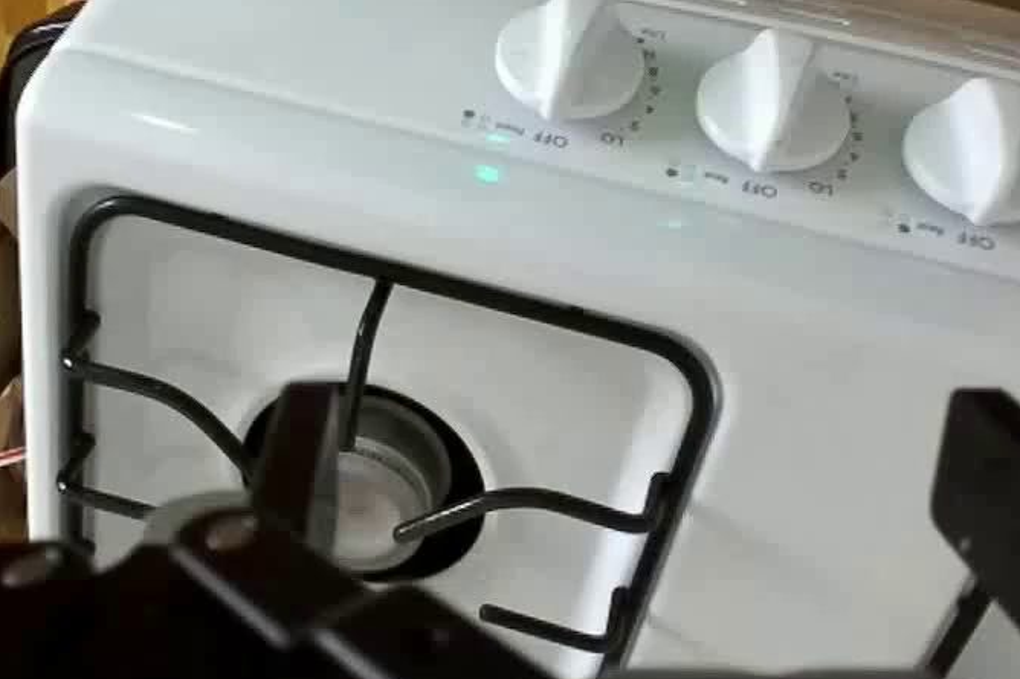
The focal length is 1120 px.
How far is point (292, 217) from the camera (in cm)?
37.1
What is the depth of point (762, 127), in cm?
35.8
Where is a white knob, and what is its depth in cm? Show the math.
Pixel: (979, 159)
Edges: (950, 95), (1013, 222)
Size in pixels = sqrt((1013 - 950)^2 + (222 - 95)^2) = 142 px
Actual size ≈ 4.9 cm
Depth = focal length * actual size / size in pixels = 1120 * 4.9 / 142 = 38.6 cm
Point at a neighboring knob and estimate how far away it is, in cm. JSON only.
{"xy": [565, 49], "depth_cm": 36.0}
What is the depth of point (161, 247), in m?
0.40
